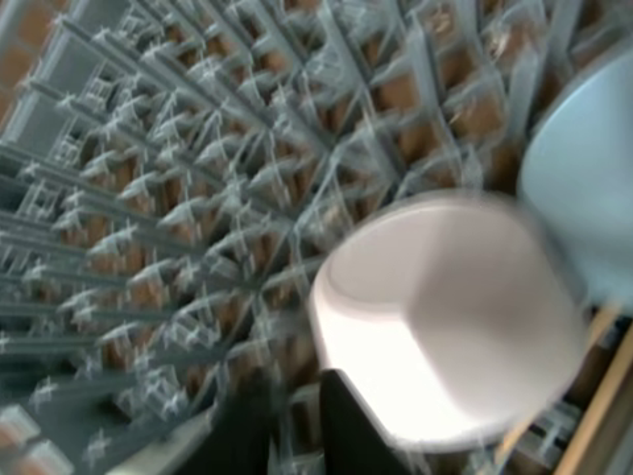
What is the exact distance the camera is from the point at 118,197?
1.156 ft

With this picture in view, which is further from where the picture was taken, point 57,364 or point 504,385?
point 57,364

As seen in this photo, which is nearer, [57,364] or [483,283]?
[483,283]

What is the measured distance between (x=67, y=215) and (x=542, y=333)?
37.3 cm

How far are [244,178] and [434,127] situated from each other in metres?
0.137

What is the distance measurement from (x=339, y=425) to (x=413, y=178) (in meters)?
0.224

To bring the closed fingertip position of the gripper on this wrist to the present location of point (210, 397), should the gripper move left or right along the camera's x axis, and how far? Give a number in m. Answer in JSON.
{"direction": "left", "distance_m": 0.068}

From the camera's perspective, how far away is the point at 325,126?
305 millimetres

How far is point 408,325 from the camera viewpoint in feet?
0.515

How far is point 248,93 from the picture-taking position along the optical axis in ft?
1.077

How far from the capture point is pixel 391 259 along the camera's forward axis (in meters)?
0.180

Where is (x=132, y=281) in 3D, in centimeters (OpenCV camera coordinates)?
(-14.6, 3.5, 33.1)

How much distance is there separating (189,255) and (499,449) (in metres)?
0.228

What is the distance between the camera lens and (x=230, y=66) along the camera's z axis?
1.129ft

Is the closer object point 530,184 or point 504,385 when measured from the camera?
point 504,385

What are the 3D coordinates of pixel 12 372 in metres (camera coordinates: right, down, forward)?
(-0.236, 0.105, 0.318)

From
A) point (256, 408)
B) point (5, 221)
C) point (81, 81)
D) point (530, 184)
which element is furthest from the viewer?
point (81, 81)

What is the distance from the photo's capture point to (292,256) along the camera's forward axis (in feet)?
0.957

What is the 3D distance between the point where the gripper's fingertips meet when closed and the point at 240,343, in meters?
0.205

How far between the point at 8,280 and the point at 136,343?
0.142 metres

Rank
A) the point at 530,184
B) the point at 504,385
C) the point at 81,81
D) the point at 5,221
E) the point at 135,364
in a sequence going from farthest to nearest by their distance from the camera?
the point at 81,81 > the point at 5,221 > the point at 135,364 > the point at 530,184 > the point at 504,385

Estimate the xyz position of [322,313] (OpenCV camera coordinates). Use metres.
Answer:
(0.002, 0.032, 0.181)

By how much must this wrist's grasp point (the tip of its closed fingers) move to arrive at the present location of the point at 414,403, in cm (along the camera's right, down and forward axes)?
(4.1, 2.7, 6.3)

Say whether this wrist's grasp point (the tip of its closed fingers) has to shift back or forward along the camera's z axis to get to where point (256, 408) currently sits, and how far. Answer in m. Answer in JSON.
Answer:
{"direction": "back", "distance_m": 0.022}

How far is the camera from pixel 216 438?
2.47 inches

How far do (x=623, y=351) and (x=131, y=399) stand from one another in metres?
0.310

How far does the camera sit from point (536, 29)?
27.1cm
